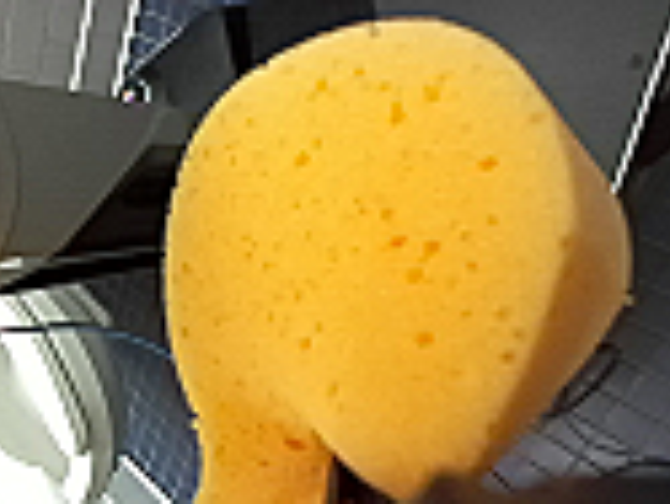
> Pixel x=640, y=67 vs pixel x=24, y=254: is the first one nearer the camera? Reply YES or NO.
NO.
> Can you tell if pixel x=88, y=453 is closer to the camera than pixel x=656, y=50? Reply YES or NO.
NO.
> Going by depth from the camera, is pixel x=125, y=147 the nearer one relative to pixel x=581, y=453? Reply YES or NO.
YES.
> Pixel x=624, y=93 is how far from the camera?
378 mm.
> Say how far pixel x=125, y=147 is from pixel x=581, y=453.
728 mm.
